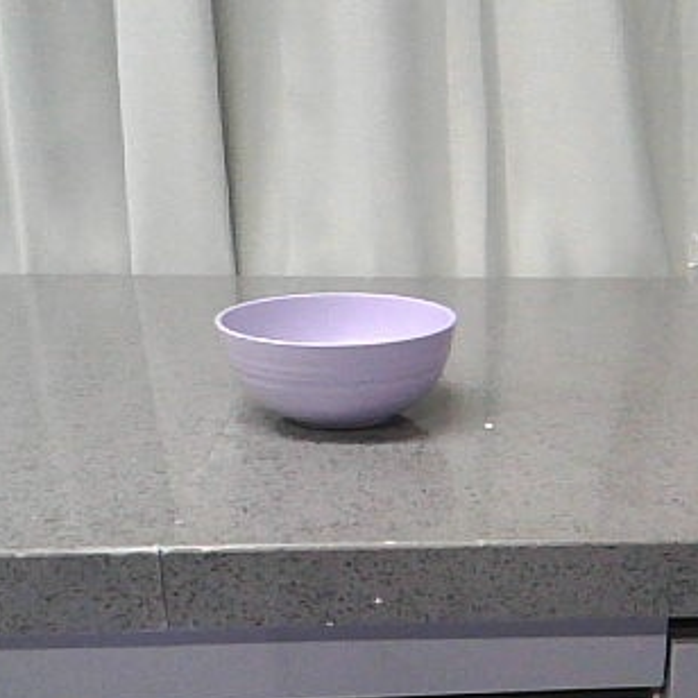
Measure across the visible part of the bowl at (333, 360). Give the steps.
Physical size ≈ 11.5 cm
Endpoints: (230, 360), (445, 360)
Size in the image = 445 − 230 = 215 px
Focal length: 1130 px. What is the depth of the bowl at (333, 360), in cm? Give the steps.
Distance = focal length × physical size / size in the image = 1130 × 11.5 / 215 = 60.4 cm
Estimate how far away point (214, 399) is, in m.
0.69
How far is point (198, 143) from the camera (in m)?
1.02
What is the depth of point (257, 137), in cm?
105.0
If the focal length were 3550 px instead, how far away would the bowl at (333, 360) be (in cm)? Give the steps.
Distance = focal length × physical size / size in the image = 3550 × 11.5 / 215 = 189.9 cm
